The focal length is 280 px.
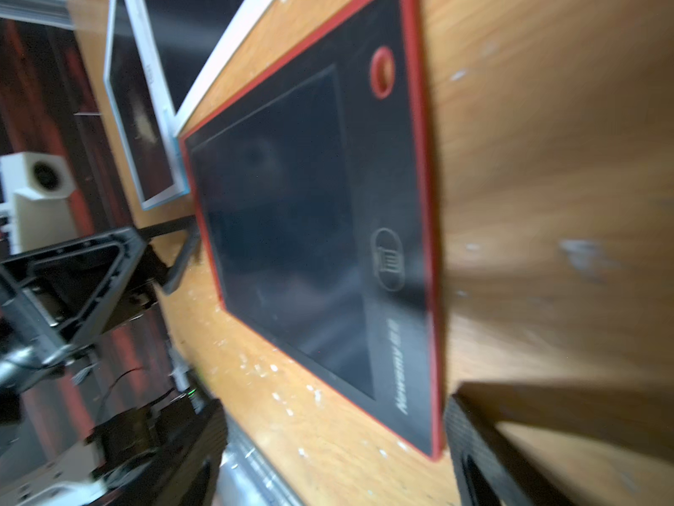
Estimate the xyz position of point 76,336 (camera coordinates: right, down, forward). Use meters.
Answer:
(-0.165, 0.049, 0.173)

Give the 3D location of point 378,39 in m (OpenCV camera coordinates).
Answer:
(0.011, -0.054, 0.077)

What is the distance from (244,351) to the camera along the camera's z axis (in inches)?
9.58

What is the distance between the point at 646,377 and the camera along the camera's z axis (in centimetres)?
5.7

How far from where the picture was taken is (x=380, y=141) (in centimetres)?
8.6

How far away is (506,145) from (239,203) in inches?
5.59

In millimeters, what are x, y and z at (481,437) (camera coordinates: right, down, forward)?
(39, 47, 79)

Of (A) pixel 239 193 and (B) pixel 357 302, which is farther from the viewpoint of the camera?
(A) pixel 239 193

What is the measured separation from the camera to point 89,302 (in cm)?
17.4

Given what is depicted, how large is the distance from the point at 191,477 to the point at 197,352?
1.284 feet

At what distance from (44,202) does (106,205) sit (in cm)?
53.4

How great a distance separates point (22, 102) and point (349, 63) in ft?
2.731

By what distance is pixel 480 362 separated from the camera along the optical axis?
0.267ft

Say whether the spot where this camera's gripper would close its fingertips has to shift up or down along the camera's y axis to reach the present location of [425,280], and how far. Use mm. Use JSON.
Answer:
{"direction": "up", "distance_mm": 43}

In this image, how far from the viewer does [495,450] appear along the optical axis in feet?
0.249

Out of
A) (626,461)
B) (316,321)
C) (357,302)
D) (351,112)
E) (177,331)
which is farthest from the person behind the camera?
(177,331)

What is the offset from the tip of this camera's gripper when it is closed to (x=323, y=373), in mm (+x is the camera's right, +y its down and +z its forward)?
(-4, 8, 51)

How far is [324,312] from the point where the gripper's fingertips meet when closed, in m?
0.043

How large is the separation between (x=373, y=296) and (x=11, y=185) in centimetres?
26.9

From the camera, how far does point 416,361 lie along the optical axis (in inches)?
3.83

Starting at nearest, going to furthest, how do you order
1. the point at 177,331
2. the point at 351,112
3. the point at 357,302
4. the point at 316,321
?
the point at 351,112 < the point at 357,302 < the point at 316,321 < the point at 177,331

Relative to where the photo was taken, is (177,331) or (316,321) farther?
(177,331)

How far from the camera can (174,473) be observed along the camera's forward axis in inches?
2.81

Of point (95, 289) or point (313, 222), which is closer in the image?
point (313, 222)

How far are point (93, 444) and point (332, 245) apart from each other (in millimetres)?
485

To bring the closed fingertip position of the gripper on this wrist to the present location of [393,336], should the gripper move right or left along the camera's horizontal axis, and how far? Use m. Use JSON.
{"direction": "right", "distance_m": 0.023}

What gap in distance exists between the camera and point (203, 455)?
8.6 cm
